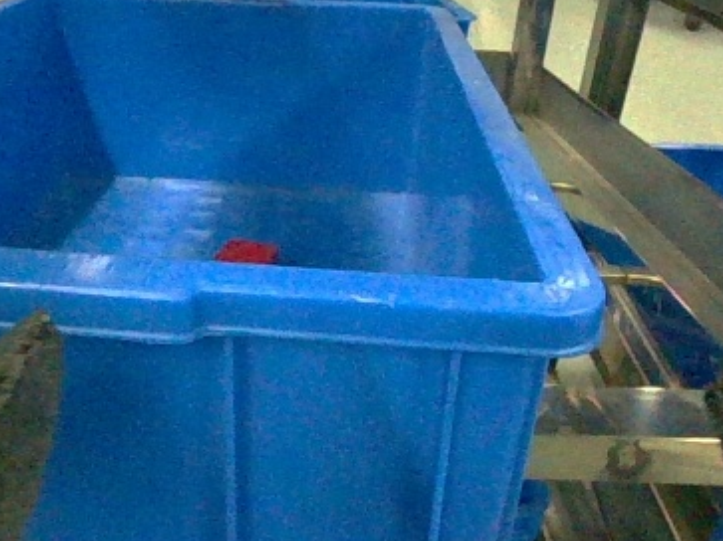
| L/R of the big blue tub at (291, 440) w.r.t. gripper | left |
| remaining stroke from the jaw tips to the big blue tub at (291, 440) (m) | 0.100 |
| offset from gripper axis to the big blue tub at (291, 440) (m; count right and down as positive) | (-0.019, 0.133) |
